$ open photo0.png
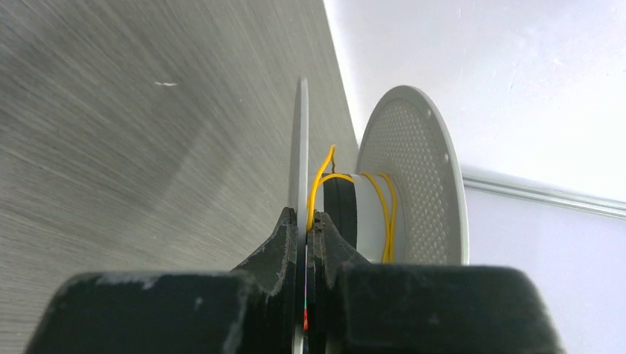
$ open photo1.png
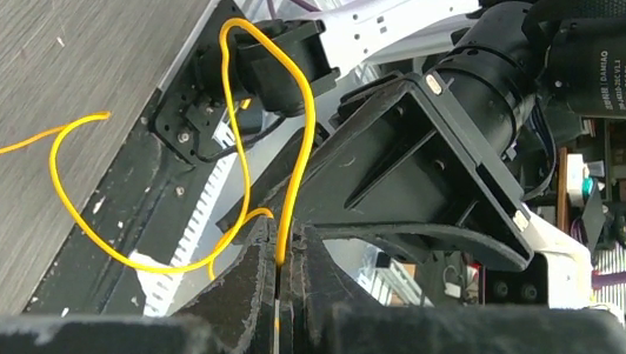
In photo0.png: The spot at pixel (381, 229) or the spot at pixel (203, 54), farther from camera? The spot at pixel (203, 54).
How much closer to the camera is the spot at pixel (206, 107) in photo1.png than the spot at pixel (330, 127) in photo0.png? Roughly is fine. 0.15 m.
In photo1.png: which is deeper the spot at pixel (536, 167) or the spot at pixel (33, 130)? The spot at pixel (33, 130).
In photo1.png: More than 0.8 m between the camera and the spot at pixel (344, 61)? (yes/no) No.
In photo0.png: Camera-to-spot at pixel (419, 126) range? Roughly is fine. ~0.17 m.
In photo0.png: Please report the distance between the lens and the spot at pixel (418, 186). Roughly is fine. ~0.16 m.
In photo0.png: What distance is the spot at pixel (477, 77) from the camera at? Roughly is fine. ~0.61 m.
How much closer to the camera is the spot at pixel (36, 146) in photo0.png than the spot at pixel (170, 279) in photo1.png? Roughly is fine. 0.29 m.
